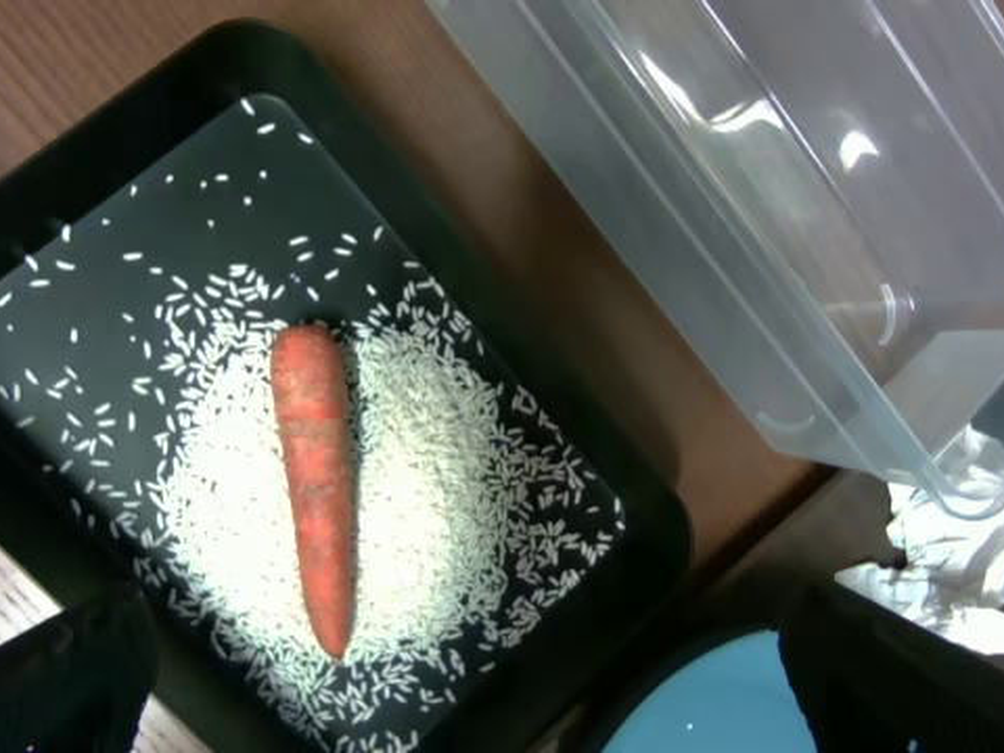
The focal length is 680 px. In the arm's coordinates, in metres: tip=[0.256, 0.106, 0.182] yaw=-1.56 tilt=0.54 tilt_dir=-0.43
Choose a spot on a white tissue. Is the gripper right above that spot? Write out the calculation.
White tissue: pixel (975, 572)
Going straight down, the gripper lands at: (347, 474)
Offset right in the picture ≈ 0.310 m
Offset up in the picture ≈ -0.053 m
Picture right, in the arm's axes = (cos(yaw), sin(yaw)) = (cos(-1.56), sin(-1.56)) = (0.011, -1.000)
Picture up, in the arm's axes = (-sin(yaw), cos(yaw)) = (1.000, 0.011)
Move = offset right · picture right + offset up · picture up = 0.310 · (0.011, -1.000) + (-0.053) · (1.000, 0.011) = (-0.050, -0.311) m
Goal = tip + move = (0.256, 0.106) + (-0.050, -0.311) = (0.206, -0.205) m
Distance to move = √((-0.050)² + (-0.311)²) = 0.315 m
Lined up (within 0.02 m)? 0.315 ≥ 0.02, so no
